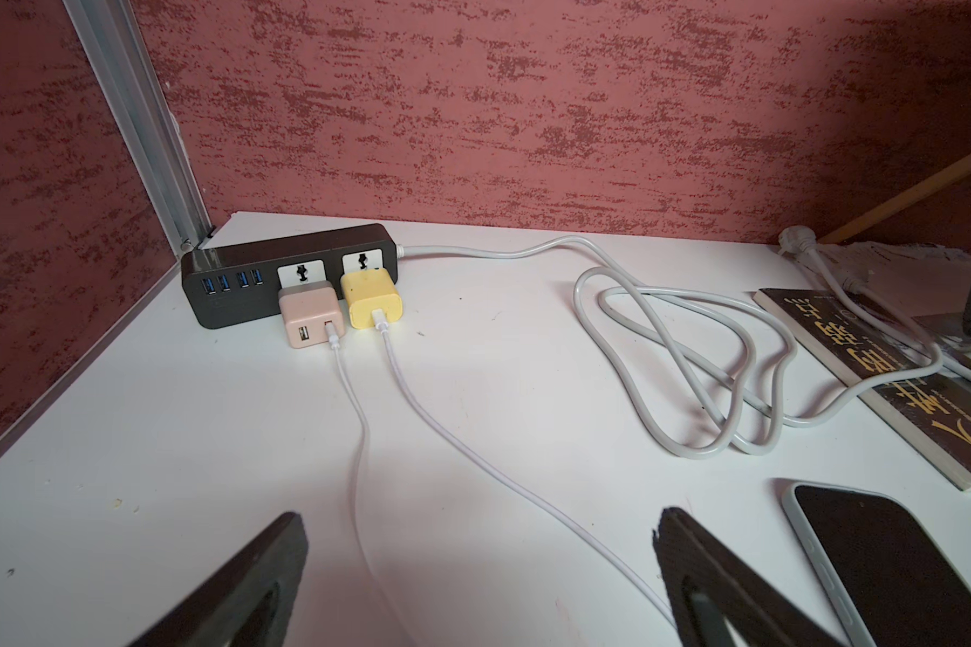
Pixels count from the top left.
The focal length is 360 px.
Question: fingertips to the plug seen at column 310, row 308, forward component along the tool axis only? No need to be exact.
Answer: 19 cm.

Question: If the gripper were to line up with the phone, would it shift left or right?
Answer: Right.

Question: Along the approach axis only, how far from the fingertips to the phone? No need to be exact.
Answer: 4 cm.

Question: Should the hand be moved left or right to match up with the plug seen at column 310, row 308?
Answer: Left.

